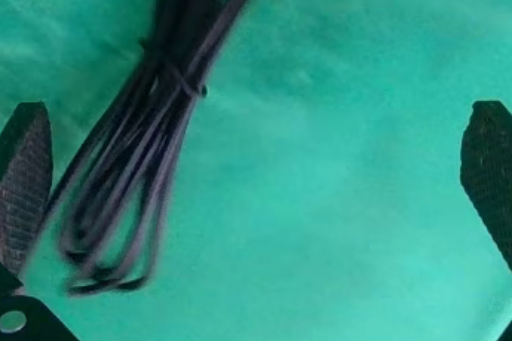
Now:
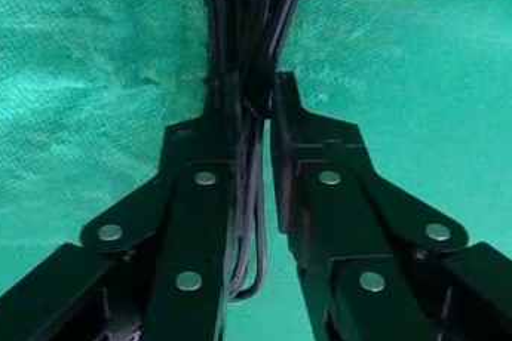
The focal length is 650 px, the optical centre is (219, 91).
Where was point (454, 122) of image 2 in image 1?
[441, 109]
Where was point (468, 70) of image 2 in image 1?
[458, 54]
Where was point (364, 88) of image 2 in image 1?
[345, 68]
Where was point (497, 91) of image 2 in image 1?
[489, 78]
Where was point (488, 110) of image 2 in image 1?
[478, 98]
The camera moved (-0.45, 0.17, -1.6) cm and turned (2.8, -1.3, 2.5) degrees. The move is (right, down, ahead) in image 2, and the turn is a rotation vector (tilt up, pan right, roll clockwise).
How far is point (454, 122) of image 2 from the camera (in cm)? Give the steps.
Same point in image 1: (441, 109)
Lens distortion: small
With the camera's turn undone = (441, 109) rotated by (-2.8, 1.3, -2.5) degrees = (459, 131)
Shift in y = 131 - 122 = 9 px, too small to triangulate
Estimated depth: about 19.8 cm
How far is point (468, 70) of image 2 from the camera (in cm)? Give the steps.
Same point in image 1: (458, 54)
Lens distortion: small
With the camera's turn undone = (458, 54) rotated by (-2.8, 1.3, -2.5) degrees = (473, 75)
Shift in x = 473 - 468 = 5 px, too small to triangulate
Estimated depth: about 19.2 cm
